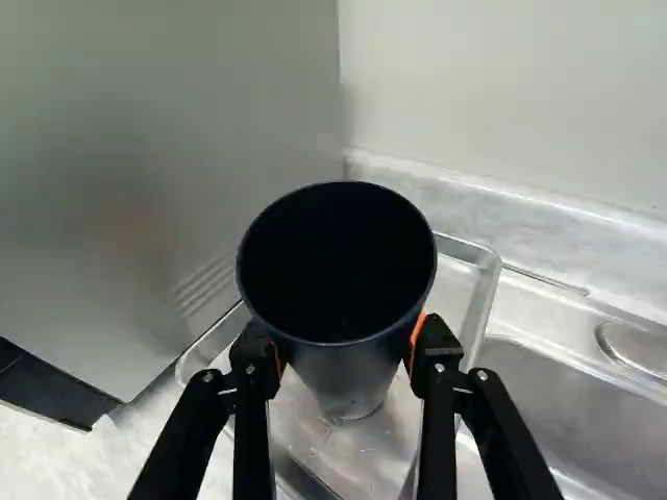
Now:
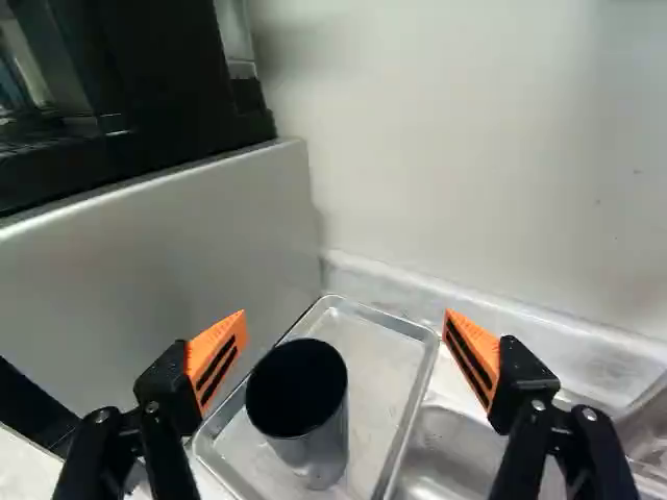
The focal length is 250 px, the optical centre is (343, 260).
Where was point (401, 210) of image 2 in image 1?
[470, 69]
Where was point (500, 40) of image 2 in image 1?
out of view
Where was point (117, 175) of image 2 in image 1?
out of view
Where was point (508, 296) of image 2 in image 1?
[606, 201]
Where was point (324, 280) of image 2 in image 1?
hidden
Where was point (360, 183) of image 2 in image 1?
[410, 28]
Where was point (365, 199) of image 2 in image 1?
[415, 56]
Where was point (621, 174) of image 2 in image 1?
out of view
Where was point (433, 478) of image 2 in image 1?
hidden
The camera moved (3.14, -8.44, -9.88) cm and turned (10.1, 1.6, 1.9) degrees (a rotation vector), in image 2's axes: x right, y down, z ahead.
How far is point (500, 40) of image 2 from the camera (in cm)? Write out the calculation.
Same point in image 1: out of view, so can't triangulate
Estimated depth ≈ 25.5 cm
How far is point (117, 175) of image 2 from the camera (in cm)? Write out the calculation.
Same point in image 1: out of view, so can't triangulate
Estimated depth ≈ 20.2 cm
